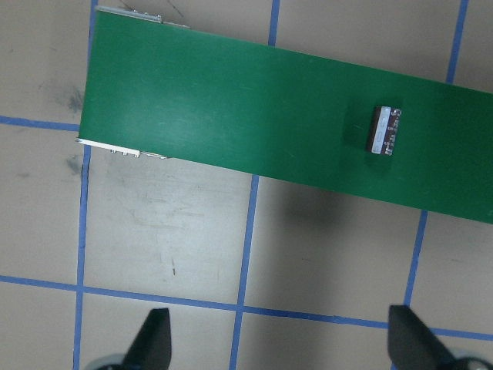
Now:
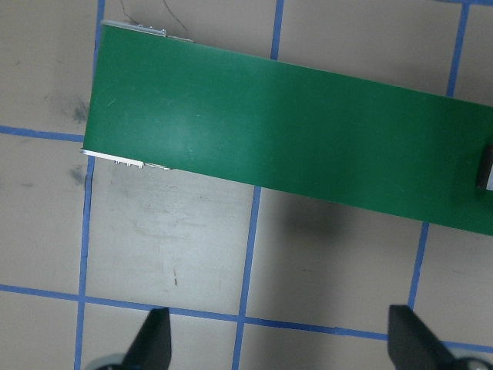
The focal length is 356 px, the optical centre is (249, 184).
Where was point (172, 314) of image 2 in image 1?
[170, 304]
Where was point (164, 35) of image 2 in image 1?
[159, 21]
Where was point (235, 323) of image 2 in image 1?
[233, 312]
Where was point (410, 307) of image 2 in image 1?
[409, 295]
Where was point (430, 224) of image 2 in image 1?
[429, 212]
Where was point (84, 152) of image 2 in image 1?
[80, 141]
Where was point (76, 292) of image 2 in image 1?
[75, 282]
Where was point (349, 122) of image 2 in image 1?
[348, 109]
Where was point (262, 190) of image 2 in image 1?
[260, 178]
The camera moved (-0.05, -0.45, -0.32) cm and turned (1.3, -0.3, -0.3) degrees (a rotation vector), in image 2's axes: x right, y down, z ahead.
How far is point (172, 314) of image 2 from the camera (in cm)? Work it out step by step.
In image 1: (170, 304)
Lens distortion: small
Without the rotation = (170, 304) rotated by (-1.3, 0.3, 0.3) degrees = (171, 313)
Parallax in x = 171 - 172 = -1 px, too small to triangulate
Depth ≈ 53.3 cm
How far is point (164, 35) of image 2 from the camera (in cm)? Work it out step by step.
In image 1: (159, 21)
Lens distortion: small
Without the rotation = (159, 21) rotated by (-1.3, 0.3, 0.3) degrees = (163, 30)
Parallax in y = 30 - 35 = -5 px, too small to triangulate
Depth ≈ 41.9 cm
